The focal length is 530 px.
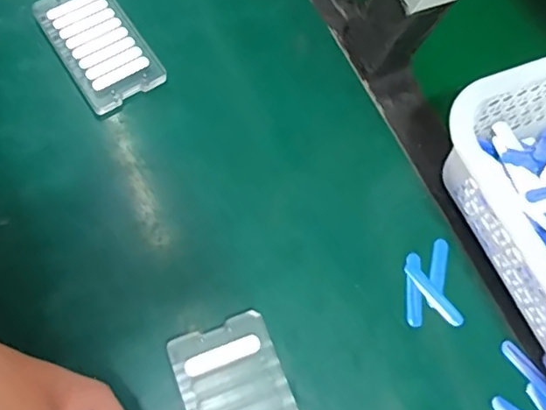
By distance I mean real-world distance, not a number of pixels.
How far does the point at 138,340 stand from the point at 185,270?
0.06m

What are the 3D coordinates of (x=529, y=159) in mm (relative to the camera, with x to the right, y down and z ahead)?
(196, -39, 457)

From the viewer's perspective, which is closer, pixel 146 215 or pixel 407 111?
pixel 146 215

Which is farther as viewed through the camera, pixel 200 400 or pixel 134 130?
pixel 134 130

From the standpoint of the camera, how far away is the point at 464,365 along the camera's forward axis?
0.41 m

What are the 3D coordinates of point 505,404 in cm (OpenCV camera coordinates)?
(14.8, 12.7, 40.9)

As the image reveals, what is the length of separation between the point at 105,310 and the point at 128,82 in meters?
0.18

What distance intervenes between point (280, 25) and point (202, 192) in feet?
0.55

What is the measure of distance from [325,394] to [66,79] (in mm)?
302

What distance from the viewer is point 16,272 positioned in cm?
36.1

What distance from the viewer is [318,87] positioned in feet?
1.49

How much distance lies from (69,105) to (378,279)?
0.892 feet

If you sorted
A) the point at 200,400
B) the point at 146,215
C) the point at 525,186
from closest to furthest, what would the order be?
the point at 200,400, the point at 146,215, the point at 525,186

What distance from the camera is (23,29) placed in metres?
0.42

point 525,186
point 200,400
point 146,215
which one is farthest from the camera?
point 525,186

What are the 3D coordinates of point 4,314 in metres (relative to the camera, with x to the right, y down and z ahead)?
(-0.181, 0.074, 0.347)

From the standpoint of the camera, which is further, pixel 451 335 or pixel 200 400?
pixel 451 335

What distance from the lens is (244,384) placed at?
0.37 m

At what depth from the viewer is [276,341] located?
388mm

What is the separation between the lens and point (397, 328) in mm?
413

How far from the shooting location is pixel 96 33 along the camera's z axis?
16.50 inches

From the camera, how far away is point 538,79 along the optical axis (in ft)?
1.34

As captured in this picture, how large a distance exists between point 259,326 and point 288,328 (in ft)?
0.08
